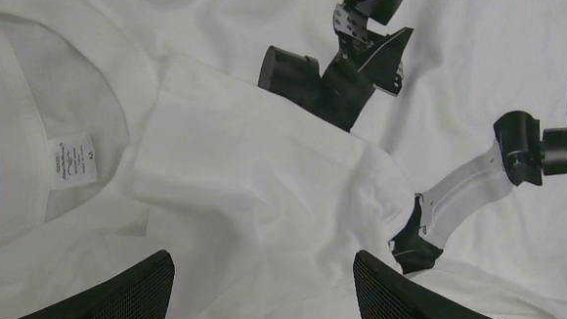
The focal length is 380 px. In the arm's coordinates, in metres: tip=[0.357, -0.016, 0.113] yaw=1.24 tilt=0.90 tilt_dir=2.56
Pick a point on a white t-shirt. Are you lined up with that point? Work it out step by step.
White t-shirt: pixel (262, 199)
Going straight down, the gripper lands at: (221, 239)
Error right in the picture ≈ 0.026 m
Error up in the picture ≈ 0.026 m
Picture right, in the arm's axes = (cos(yaw), sin(yaw)) = (cos(1.24), sin(1.24)) = (0.325, 0.946)
Picture up, in the arm's axes = (-sin(yaw), cos(yaw)) = (-0.946, 0.325)
Move = error right × picture right + error up × picture up = 0.026 × (0.325, 0.946) + 0.026 × (-0.946, 0.325) = (-0.016, 0.033) m
New position = tip + move = (0.357, -0.016) + (-0.016, 0.033) = (0.341, 0.017) m
Distance to move = √((-0.016)² + 0.033²) = 0.037 m
Lined up (within 0.02 m)? 0.037 ≥ 0.02, so no
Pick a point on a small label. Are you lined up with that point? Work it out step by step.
Small label: pixel (73, 153)
Going straight down, the gripper lands at: (221, 239)
Error right in the picture ≈ -0.084 m
Error up in the picture ≈ 0.051 m
Picture right, in the arm's axes = (cos(yaw), sin(yaw)) = (cos(1.24), sin(1.24)) = (0.325, 0.946)
Picture up, in the arm's axes = (-sin(yaw), cos(yaw)) = (-0.946, 0.325)
Move = error right × picture right + error up × picture up = -0.084 × (0.325, 0.946) + 0.051 × (-0.946, 0.325) = (-0.076, -0.063) m
New position = tip + move = (0.357, -0.016) + (-0.076, -0.063) = (0.281, -0.079) m
Distance to move = √((-0.076)² + (-0.063)²) = 0.099 m
Lined up (within 0.02 m)? 0.099 ≥ 0.02, so no
